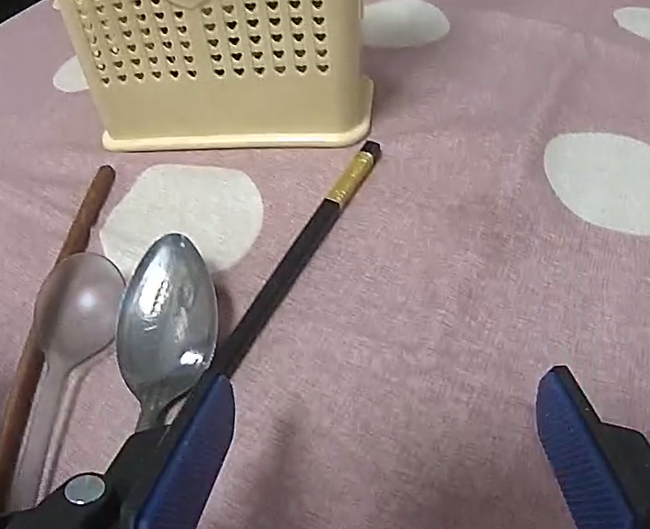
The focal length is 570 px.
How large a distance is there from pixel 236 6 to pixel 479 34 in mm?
172

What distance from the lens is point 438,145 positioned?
23.6 cm

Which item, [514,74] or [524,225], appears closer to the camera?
[524,225]

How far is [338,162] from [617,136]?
0.131 m

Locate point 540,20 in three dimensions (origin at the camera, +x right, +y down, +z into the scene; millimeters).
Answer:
(137, -157, 321)

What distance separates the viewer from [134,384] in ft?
0.540

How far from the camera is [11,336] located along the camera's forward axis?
18.7 cm

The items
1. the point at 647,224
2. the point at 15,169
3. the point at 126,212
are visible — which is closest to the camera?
the point at 647,224

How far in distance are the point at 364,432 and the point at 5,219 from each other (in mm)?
194

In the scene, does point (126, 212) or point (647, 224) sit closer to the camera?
point (647, 224)

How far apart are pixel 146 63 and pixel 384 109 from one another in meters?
0.113

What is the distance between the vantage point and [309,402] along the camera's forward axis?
6.31 inches

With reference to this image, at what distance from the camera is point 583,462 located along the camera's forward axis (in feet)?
0.283

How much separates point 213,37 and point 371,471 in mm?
171

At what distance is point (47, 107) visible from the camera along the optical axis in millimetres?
305

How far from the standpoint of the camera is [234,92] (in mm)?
231

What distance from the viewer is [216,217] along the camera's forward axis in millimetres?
219

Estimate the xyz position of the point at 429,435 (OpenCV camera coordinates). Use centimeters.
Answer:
(2.8, 4.7, 14.9)

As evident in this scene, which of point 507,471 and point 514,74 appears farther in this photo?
point 514,74

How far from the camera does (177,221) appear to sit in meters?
0.219

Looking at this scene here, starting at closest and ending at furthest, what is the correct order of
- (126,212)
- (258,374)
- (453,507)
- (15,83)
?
(453,507) → (258,374) → (126,212) → (15,83)

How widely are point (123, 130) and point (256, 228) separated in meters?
0.097

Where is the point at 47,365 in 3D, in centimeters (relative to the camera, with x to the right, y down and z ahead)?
(-9.7, 3.6, 17.7)
